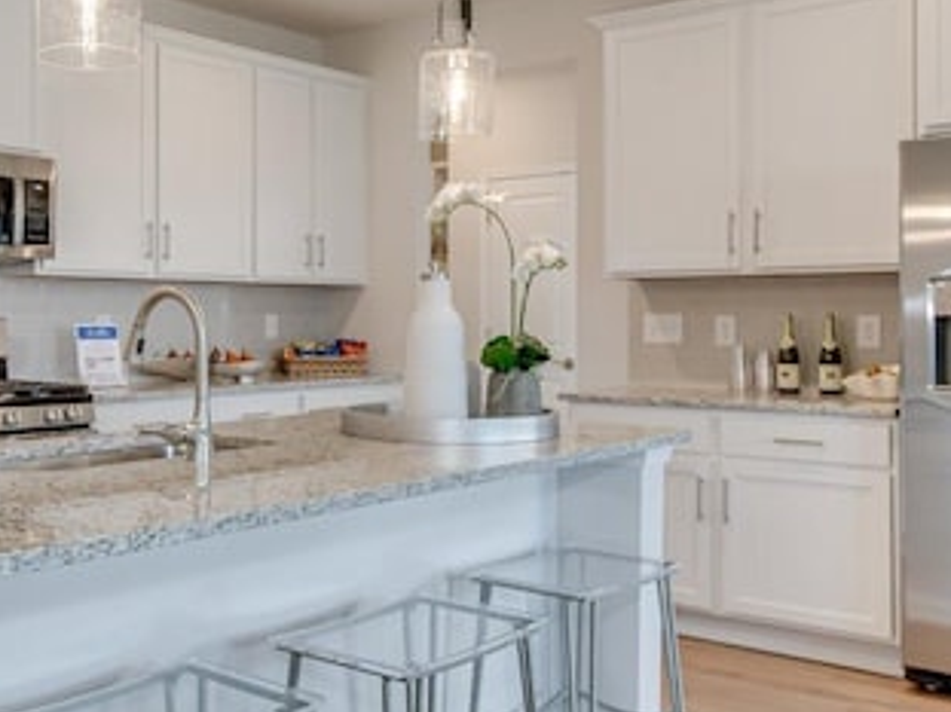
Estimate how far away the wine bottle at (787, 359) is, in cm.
464.1
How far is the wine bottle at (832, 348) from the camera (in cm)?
454.3
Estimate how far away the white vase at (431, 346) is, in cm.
276.4
